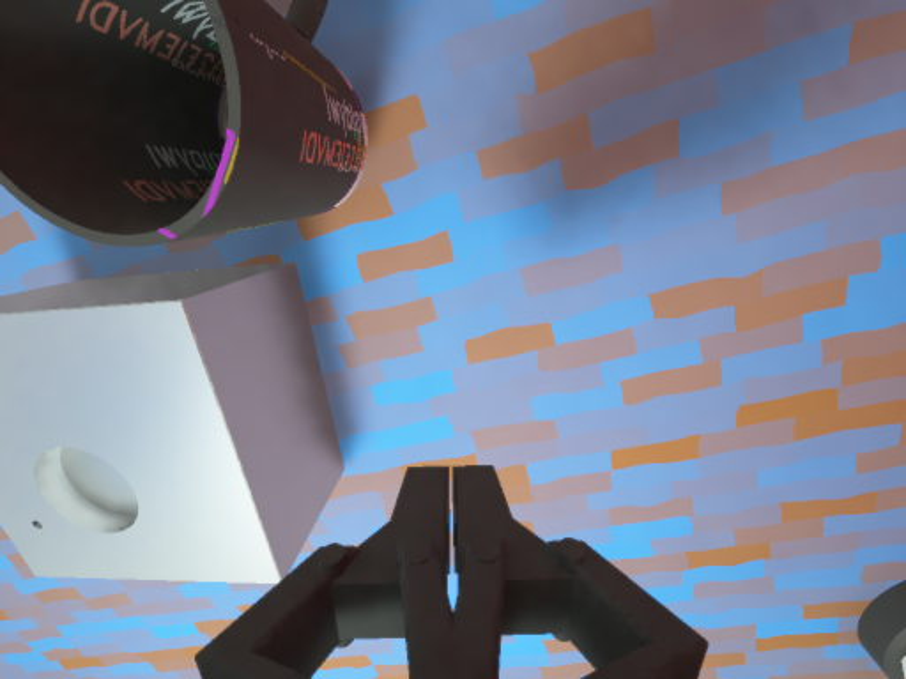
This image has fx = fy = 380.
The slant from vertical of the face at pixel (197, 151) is 2°.
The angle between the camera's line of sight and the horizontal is 68°.
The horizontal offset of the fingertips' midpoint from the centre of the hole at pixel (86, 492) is 6 inches.
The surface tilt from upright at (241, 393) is 0°.
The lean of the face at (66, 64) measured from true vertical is 1°.
